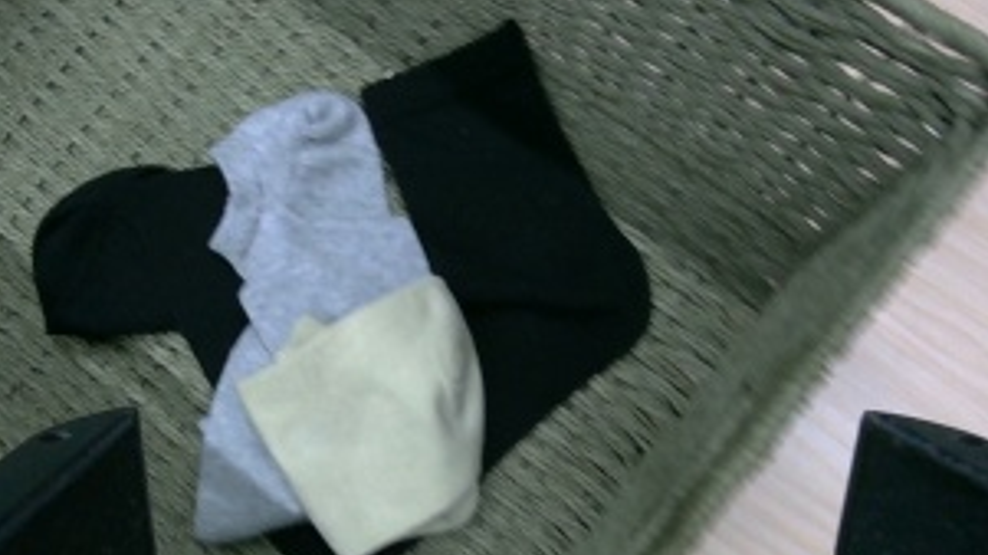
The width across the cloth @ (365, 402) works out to 8.0 centimetres.
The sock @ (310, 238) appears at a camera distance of 28.3 centimetres.
